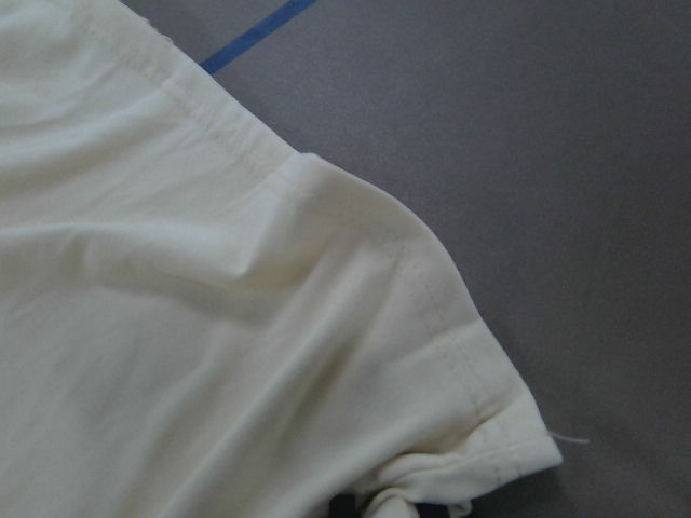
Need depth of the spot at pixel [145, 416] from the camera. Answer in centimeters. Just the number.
17.6
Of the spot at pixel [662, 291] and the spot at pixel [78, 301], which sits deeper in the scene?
spot at pixel [78, 301]
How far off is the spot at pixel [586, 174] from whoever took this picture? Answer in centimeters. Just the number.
18.4
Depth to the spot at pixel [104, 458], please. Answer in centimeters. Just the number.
17.2
